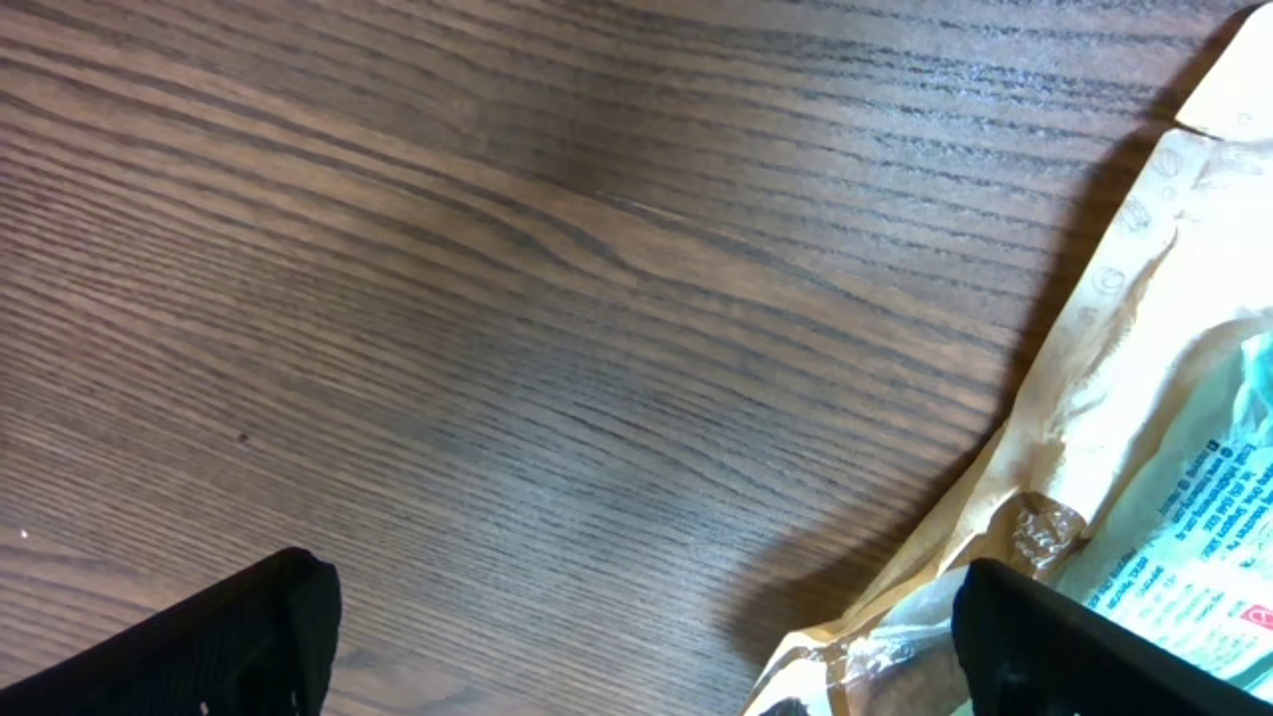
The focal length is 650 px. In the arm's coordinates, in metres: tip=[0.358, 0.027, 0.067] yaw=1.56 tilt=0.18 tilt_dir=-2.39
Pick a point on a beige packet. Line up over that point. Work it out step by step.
Beige packet: pixel (1174, 291)
Where the gripper would land: (673, 401)
Error right in the picture ≈ 0.101 m
Error up in the picture ≈ 0.036 m
Picture right, in the arm's axes = (cos(yaw), sin(yaw)) = (cos(1.56), sin(1.56)) = (0.011, 1.000)
Picture up, in the arm's axes = (-sin(yaw), cos(yaw)) = (-1.000, 0.011)
Move = error right * picture right + error up * picture up = 0.101 * (0.011, 1.000) + 0.036 * (-1.000, 0.011) = (-0.035, 0.101) m
Target = tip + move = (0.358, 0.027) + (-0.035, 0.101) = (0.323, 0.128) m
Distance to move = sqrt((-0.035)^2 + 0.101^2) = 0.107 m
Lined up before moving (within 0.02 m)? 0.107 >= 0.02, so no
